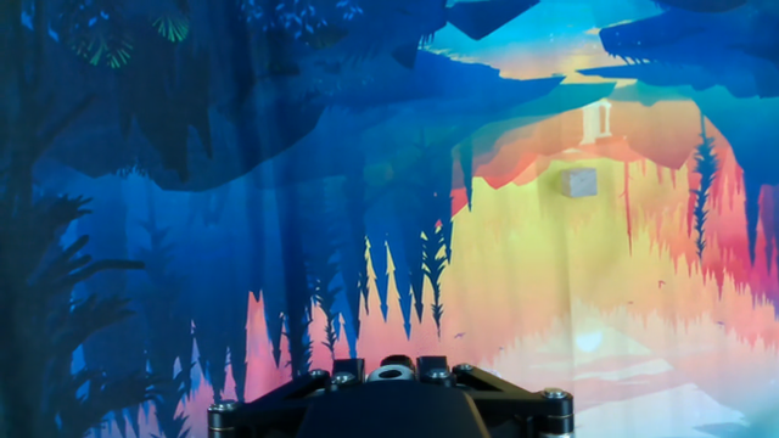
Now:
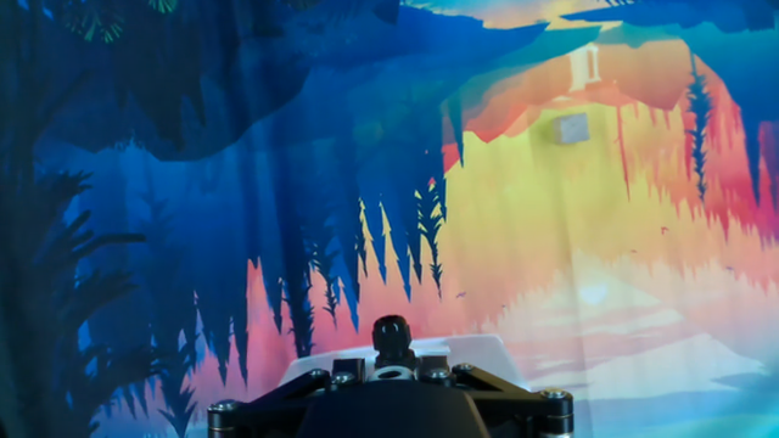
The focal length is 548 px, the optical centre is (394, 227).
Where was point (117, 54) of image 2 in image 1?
[123, 78]
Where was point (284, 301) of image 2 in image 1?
[283, 335]
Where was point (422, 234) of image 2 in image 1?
[426, 274]
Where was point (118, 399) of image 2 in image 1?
[109, 423]
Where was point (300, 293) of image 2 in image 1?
[299, 328]
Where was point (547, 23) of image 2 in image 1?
[562, 77]
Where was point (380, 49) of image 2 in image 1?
[394, 90]
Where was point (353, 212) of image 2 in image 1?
[358, 249]
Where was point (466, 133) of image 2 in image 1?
[476, 178]
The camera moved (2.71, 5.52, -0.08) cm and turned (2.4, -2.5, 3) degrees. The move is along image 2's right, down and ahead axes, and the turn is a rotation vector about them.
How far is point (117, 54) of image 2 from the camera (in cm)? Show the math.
Same point in image 1: (123, 78)
Lens distortion: small
Corrected for the turn = (123, 78) rotated by (-2.4, 2.5, -3) degrees = (148, 118)
Parallax in y = 118 - 54 = 64 px
Pixels from centre = 118 - 227 = -109 px
Depth = (focal length × move down - pixels from centre × move ahead) / parallax = (548 × 5.52 - (-109) × (-0.08)) / 64 = (3024.96 - 8.72) / 64 = 3016.24 / 64 = 47.1 cm
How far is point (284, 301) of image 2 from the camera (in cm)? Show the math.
Same point in image 1: (283, 335)
Lens distortion: small
Corrected for the turn = (283, 335) rotated by (-2.4, 2.5, -3) degrees = (313, 363)
Parallax in y = 363 - 301 = 62 px
Pixels from centre = 363 - 227 = 136 px
Depth = (focal length × move down - pixels from centre × move ahead) / parallax = (548 × 5.52 - 136 × (-0.08)) / 62 = (3024.96 - (-10.88)) / 62 = 3035.84 / 62 = 49.0 cm
